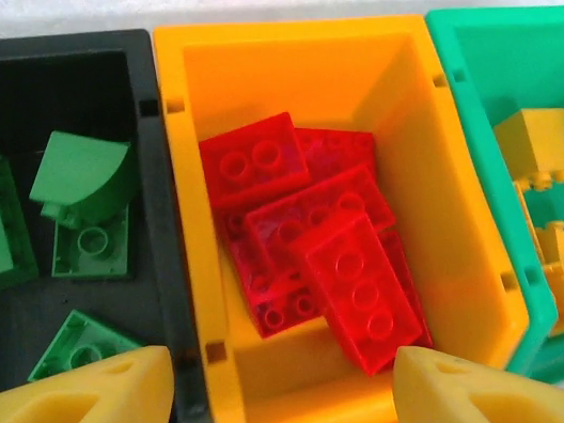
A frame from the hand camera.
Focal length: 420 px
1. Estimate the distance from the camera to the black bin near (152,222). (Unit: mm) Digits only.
142
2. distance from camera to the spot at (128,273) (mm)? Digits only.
193
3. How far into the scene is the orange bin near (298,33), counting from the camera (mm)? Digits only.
173
